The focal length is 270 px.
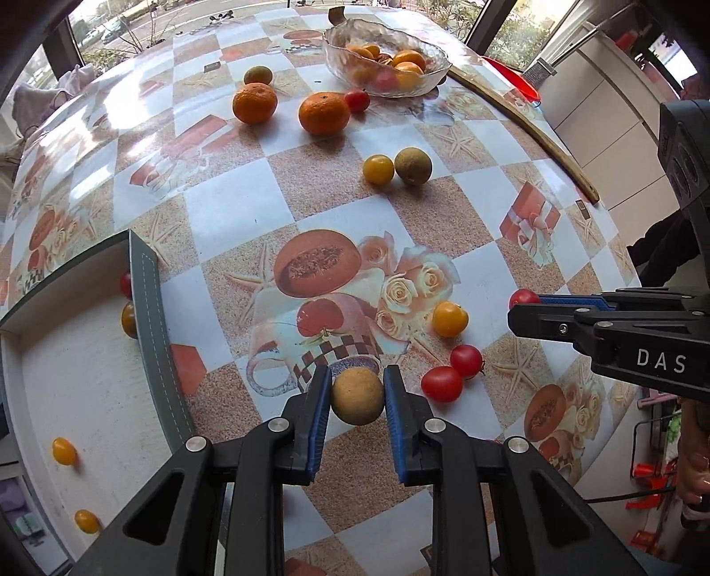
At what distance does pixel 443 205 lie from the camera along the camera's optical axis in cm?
18.9

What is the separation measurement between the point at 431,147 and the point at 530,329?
16.9cm

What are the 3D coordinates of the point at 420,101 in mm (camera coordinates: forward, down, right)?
(218, -205, 63)

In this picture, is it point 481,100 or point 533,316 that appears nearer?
point 533,316

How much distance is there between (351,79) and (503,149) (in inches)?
6.57

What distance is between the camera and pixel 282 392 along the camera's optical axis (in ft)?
0.470

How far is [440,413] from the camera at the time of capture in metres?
0.155

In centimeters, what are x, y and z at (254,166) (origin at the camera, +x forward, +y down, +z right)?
(17.1, -9.8, -7.5)

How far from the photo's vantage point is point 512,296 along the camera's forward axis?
0.485 feet

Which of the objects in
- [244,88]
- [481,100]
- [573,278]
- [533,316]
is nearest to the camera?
[533,316]

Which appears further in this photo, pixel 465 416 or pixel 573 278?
pixel 573 278

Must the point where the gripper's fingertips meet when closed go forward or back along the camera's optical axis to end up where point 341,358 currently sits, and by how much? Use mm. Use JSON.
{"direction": "forward", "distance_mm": 23}

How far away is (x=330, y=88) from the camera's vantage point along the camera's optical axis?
203mm

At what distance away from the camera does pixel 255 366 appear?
14.3 centimetres

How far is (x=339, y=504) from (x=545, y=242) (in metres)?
0.263

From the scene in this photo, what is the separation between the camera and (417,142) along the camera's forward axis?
0.201 meters

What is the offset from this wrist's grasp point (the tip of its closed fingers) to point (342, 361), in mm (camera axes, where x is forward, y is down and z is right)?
(22, -2, -8)

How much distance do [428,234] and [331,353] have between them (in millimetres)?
103

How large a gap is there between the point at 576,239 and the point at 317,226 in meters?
0.261

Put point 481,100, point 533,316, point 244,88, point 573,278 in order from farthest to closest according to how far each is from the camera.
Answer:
1. point 481,100
2. point 573,278
3. point 244,88
4. point 533,316

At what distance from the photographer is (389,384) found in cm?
10.6

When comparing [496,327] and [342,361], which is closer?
[342,361]

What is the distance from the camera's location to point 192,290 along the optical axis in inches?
5.73

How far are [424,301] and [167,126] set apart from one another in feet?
0.887

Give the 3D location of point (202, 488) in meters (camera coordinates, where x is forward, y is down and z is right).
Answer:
(0.050, 0.048, -0.040)

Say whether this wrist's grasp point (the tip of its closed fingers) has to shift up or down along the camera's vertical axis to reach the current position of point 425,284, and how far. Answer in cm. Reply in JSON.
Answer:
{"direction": "up", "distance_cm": 4.7}

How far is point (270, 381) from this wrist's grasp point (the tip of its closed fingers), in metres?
0.051
